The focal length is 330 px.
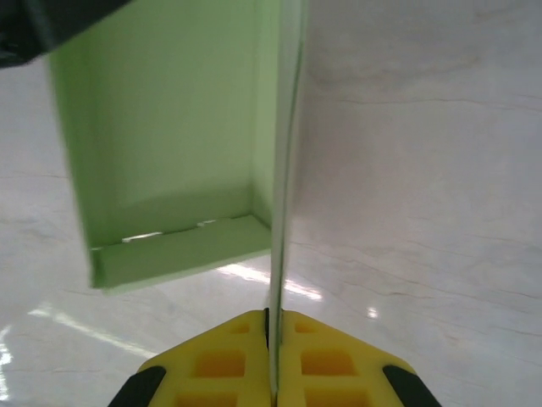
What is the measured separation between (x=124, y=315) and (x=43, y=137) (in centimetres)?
15.3

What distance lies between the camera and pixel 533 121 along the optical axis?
18.5 centimetres

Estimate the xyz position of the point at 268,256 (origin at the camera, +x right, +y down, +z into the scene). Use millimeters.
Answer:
(1, 37, 237)

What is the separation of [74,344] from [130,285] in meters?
0.187

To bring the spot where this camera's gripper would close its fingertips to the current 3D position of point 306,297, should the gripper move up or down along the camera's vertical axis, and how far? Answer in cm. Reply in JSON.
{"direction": "down", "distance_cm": 3.1}

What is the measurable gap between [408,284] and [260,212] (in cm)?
11.1

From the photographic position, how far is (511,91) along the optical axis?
0.602ft

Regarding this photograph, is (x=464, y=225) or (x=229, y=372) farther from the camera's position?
(x=464, y=225)

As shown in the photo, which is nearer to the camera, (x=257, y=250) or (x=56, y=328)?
(x=257, y=250)

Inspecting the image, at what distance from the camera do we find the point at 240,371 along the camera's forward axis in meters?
0.070

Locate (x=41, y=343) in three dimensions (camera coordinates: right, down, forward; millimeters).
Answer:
(-208, 128, 303)

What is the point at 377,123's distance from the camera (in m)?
0.201

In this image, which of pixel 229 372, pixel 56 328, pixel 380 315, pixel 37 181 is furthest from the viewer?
pixel 56 328

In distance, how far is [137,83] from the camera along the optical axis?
167mm

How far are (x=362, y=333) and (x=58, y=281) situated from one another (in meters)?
0.251

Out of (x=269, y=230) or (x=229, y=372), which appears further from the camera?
(x=269, y=230)

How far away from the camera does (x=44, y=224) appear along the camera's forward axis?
0.876 feet

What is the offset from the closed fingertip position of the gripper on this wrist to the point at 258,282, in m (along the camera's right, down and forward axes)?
(-0.008, 0.022, 0.151)

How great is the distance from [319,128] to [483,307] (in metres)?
0.159

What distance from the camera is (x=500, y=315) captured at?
0.217 metres

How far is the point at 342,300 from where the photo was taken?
0.771 feet

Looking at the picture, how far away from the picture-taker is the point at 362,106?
200 mm

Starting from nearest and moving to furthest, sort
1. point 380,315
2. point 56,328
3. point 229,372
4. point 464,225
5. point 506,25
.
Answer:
point 229,372 < point 506,25 < point 464,225 < point 380,315 < point 56,328

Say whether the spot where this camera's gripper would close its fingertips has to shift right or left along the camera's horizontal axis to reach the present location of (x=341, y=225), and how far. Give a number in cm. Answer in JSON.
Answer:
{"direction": "right", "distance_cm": 4.8}

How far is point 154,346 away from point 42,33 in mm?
249

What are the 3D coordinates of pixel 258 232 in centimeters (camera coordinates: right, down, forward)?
(-0.5, 1.7, 20.7)

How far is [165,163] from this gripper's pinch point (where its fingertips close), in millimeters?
125
